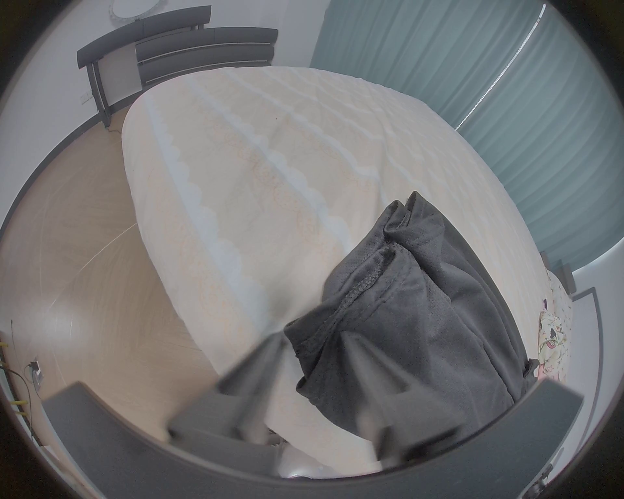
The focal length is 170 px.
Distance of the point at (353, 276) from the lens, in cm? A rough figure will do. about 13 cm
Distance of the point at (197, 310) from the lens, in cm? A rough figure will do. about 8 cm
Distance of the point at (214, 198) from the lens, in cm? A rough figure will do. about 11 cm
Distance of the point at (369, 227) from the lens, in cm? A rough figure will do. about 13 cm
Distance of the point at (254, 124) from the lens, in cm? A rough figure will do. about 15 cm
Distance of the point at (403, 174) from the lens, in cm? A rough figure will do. about 19 cm
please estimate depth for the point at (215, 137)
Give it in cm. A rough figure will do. about 13 cm
